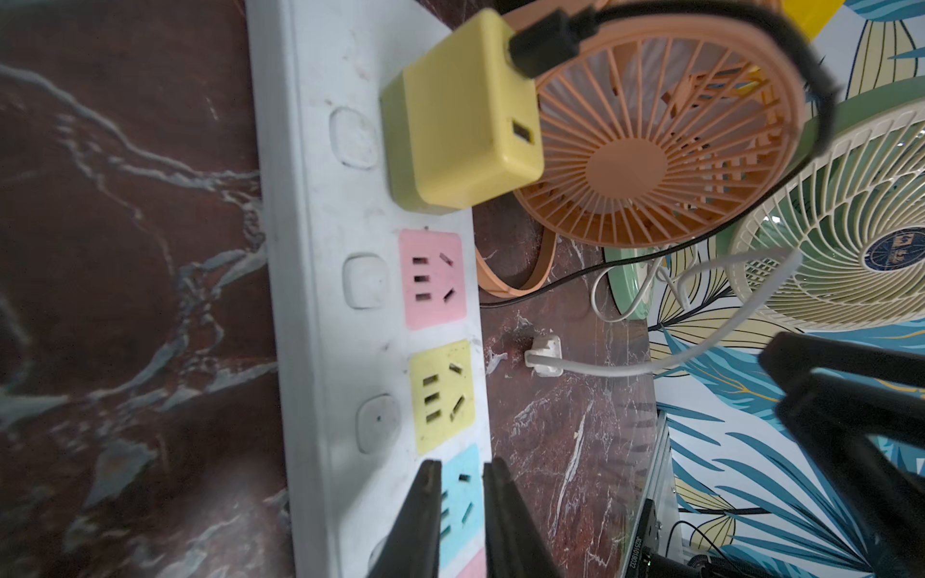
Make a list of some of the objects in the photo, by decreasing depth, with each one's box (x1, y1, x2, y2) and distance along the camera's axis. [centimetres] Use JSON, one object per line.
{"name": "orange fan", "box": [515, 14, 805, 248], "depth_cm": 14.0}
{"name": "white power strip", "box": [248, 0, 491, 578], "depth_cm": 9.5}
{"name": "yellow charger", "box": [381, 9, 544, 214], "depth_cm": 8.9}

